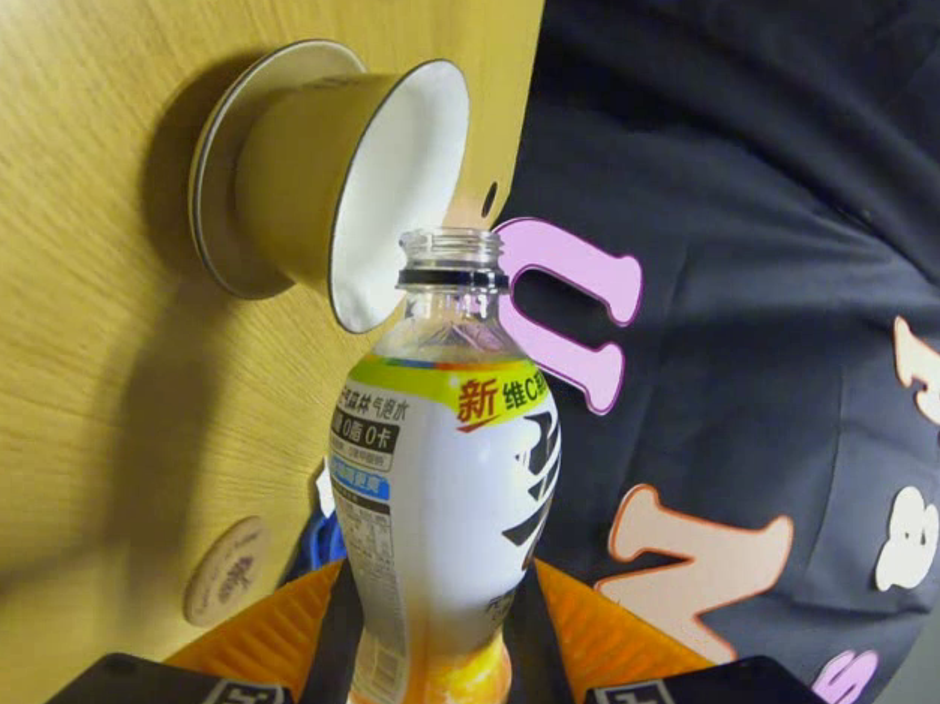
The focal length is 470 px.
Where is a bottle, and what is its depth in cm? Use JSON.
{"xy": [446, 430], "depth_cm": 8.8}
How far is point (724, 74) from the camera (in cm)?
64.6
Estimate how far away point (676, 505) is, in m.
0.58
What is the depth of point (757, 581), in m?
0.51
